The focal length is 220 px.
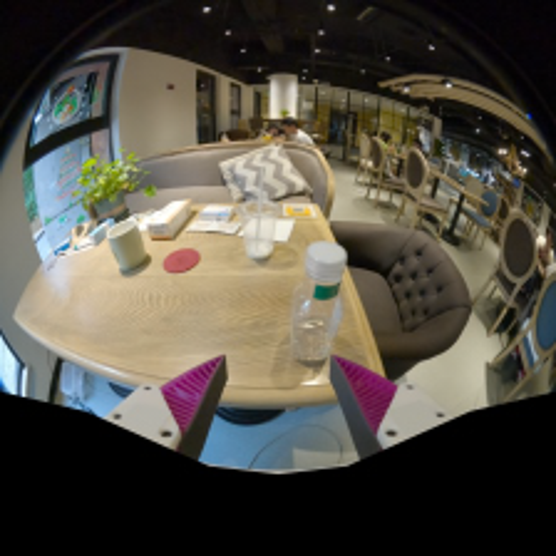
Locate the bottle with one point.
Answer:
(316, 309)

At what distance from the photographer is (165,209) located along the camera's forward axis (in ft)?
1.839

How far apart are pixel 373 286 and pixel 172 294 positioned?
2.378ft

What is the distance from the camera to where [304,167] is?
129.7cm

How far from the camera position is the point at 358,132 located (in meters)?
4.801

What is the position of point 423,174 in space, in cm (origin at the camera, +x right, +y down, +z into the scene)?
(144.0, -101.7, 160.8)

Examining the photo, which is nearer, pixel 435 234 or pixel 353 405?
pixel 353 405

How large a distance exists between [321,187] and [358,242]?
0.493m

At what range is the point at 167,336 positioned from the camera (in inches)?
12.00

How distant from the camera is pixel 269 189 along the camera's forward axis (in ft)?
4.028

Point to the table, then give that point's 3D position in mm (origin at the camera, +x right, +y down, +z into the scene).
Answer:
[150, 311], at (-232, 62, 340)

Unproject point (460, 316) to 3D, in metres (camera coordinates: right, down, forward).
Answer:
(0.486, 0.105, 0.413)

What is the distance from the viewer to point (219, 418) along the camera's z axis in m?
0.788

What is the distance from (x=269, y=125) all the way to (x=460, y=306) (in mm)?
4448

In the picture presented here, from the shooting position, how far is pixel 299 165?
131.1 centimetres

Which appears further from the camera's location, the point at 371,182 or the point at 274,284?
the point at 371,182

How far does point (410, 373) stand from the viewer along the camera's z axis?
3.146 feet

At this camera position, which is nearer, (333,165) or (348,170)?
(348,170)

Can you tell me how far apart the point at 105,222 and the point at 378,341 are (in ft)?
2.940
